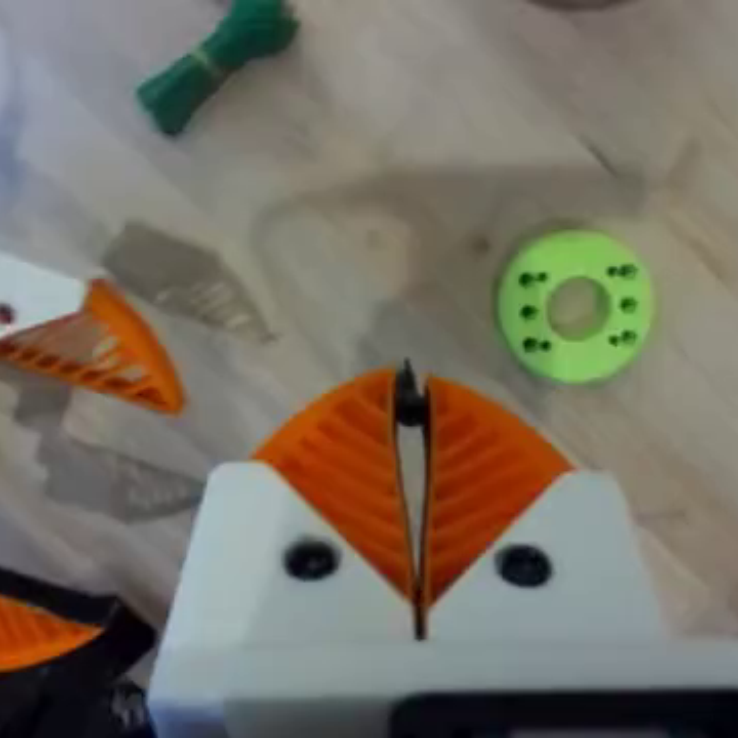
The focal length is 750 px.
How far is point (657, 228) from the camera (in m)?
0.444
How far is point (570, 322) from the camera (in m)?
0.453
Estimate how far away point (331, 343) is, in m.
0.455
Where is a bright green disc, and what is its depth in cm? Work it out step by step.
Pixel: (566, 255)
Edges: (497, 306), (652, 306)
Size in pixels = 652 - 497 = 155 px
Real size ≈ 9.1 cm
Depth = focal length · real size / size in pixels = 750 · 9.1 / 155 = 44.0 cm
